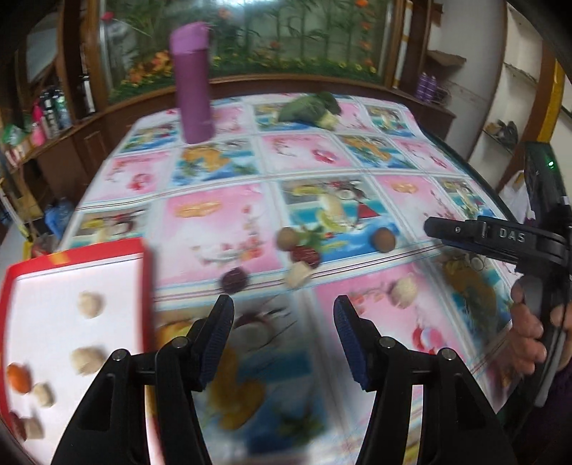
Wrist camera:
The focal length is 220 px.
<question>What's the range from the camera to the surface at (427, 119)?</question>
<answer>1103 mm</answer>
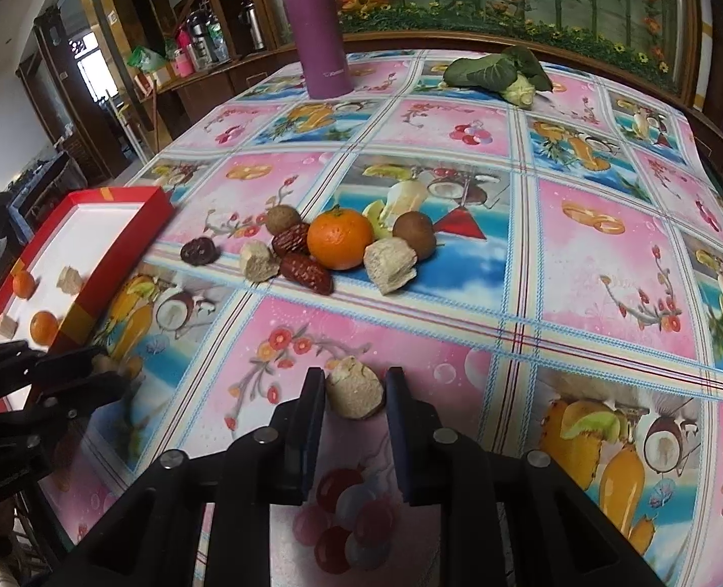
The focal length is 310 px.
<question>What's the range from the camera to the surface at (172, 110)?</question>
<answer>1503 mm</answer>
